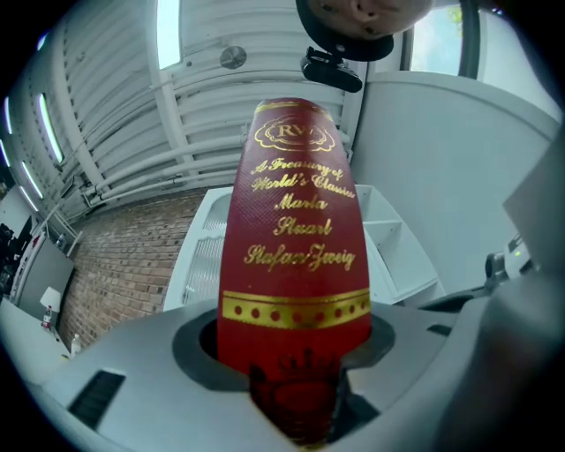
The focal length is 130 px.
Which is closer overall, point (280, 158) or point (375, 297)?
point (280, 158)

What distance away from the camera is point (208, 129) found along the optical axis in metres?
1.161

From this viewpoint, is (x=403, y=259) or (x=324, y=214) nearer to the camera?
(x=324, y=214)

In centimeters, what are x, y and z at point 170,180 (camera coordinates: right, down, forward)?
(-121.1, -49.4, 114.5)

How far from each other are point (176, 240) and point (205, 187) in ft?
2.355

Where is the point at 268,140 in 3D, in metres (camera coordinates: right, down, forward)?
(-0.009, -0.054, 0.075)

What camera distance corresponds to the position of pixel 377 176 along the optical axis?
1.024m

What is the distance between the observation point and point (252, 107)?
1.089 meters

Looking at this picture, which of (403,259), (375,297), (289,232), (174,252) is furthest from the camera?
(174,252)

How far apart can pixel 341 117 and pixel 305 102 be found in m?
1.693

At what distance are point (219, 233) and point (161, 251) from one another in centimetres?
72.5

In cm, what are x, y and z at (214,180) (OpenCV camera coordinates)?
(-72.6, -48.8, 128.8)

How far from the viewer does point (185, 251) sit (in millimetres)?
410

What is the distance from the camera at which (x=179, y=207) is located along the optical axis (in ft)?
3.549

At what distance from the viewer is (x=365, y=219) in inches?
31.72

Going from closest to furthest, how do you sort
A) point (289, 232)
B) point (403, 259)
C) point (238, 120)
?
point (289, 232)
point (403, 259)
point (238, 120)

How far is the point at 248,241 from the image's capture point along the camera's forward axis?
6.3cm

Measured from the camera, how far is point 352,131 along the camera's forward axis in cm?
111.5

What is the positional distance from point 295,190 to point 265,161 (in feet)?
0.086

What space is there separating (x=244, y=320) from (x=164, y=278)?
96.1 cm

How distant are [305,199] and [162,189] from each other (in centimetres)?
194.4

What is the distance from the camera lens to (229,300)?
5.7cm

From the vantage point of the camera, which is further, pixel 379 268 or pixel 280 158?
pixel 379 268
